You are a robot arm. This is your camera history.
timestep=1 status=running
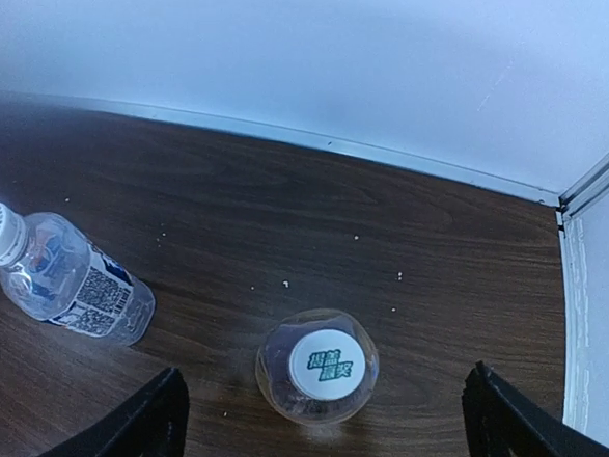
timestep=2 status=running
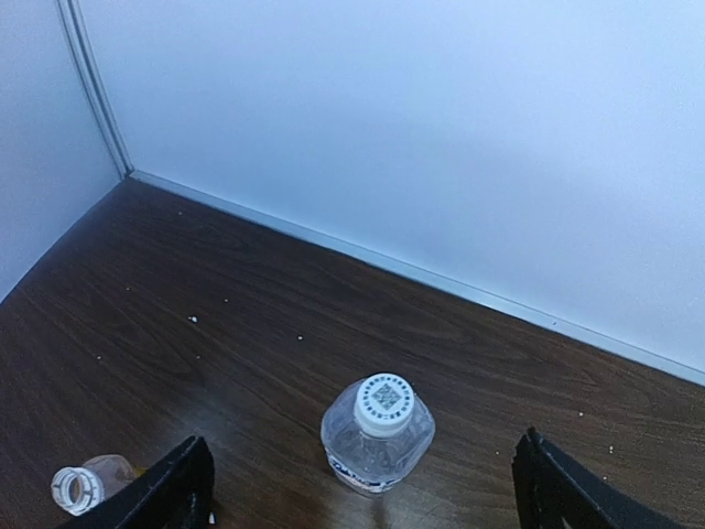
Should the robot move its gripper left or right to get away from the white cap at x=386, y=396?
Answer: Left.
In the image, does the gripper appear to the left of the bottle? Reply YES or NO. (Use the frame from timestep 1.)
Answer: NO.
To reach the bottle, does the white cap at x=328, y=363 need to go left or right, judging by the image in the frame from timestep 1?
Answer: Left.
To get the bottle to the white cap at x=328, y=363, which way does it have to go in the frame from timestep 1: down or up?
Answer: Down.
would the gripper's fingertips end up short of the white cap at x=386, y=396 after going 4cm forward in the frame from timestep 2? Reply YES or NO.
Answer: YES.
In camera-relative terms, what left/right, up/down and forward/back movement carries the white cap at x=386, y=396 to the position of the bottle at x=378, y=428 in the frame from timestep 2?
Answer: Left by 0.4cm, then down by 1.8cm, then back by 0.2cm.
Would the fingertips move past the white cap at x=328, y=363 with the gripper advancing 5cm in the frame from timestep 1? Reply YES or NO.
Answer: YES.
